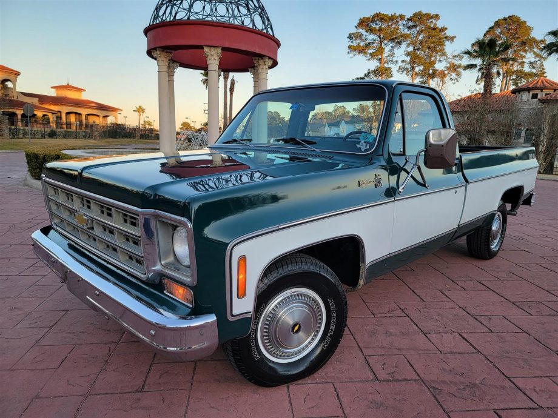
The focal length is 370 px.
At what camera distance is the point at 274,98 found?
3646 mm

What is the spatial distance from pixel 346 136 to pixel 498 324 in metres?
2.08

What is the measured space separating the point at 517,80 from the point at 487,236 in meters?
45.7

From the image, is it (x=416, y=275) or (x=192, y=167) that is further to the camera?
(x=416, y=275)

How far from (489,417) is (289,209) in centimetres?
166

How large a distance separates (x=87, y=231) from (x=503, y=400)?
2.81m

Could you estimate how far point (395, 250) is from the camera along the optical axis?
9.52 ft

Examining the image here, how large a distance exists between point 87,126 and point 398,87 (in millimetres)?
48482

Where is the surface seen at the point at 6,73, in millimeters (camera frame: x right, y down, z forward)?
(-36264, -18031, 49438)

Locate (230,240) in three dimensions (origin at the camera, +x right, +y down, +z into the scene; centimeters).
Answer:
(-23, 15, 179)

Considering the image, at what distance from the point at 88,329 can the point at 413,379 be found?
2.49 m

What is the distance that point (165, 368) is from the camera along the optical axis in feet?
8.32

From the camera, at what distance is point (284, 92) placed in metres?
3.58

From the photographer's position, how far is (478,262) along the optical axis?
480cm

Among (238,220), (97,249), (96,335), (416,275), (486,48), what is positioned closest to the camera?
(238,220)

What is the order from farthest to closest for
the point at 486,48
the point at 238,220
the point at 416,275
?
the point at 486,48
the point at 416,275
the point at 238,220

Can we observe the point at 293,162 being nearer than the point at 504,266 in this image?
Yes

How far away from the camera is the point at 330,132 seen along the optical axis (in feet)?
10.4

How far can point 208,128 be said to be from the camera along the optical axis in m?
14.8

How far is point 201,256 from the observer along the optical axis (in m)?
1.75

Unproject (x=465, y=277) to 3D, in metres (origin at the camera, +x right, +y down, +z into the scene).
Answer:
(2.13, 0.79, 4.25)

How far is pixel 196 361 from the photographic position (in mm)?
2609
